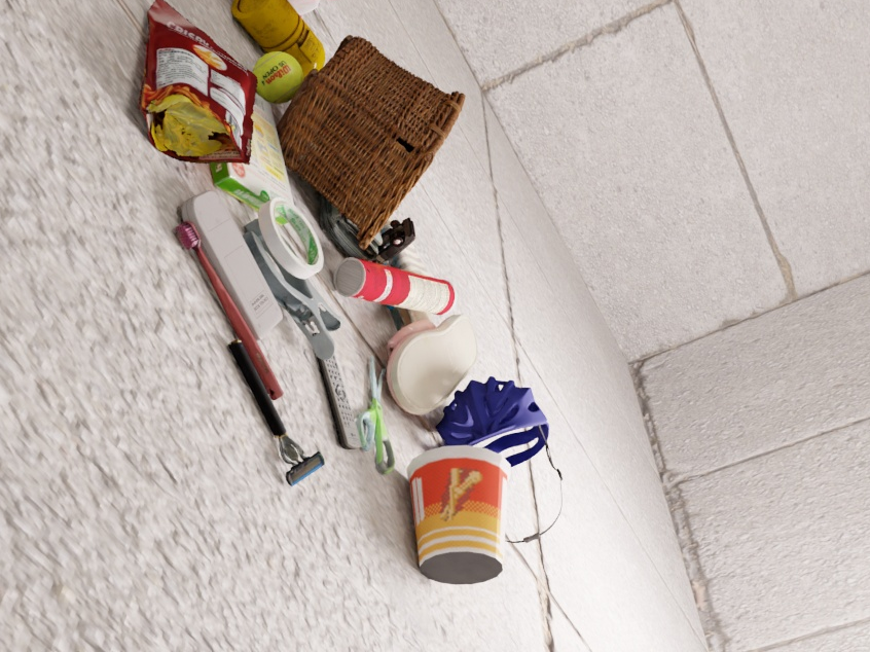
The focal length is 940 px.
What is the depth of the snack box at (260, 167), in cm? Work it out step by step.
Opposite edges: (256, 94), (283, 199)
Physical span across the line of sight: about 12.3 cm
Apparent span = sqrt((283 - 256)^2 + (199 - 94)^2) = 108 px
Distance from the camera = focal length * physical span / apparent span = 940 * 12.3 / 108 = 107.1 cm
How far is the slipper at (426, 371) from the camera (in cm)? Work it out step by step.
Opposite edges: (427, 328), (427, 414)
Physical span across the line of sight: about 12.0 cm
Apparent span = 414 - 328 = 86 px
Distance from the camera = focal length * physical span / apparent span = 940 * 12.0 / 86 = 131.2 cm
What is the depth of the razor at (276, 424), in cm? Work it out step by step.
Opposite edges: (236, 340), (298, 483)
Physical span across the line of sight: about 14.6 cm
Apparent span = sqrt((298 - 236)^2 + (483 - 340)^2) = 156 px
Distance from the camera = focal length * physical span / apparent span = 940 * 14.6 / 156 = 88.0 cm
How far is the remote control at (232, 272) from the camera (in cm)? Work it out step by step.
Opposite edges: (195, 195), (276, 326)
Physical span across the line of sight: about 15.0 cm
Apparent span = sqrt((276 - 195)^2 + (326 - 195)^2) = 154 px
Distance from the camera = focal length * physical span / apparent span = 940 * 15.0 / 154 = 91.6 cm
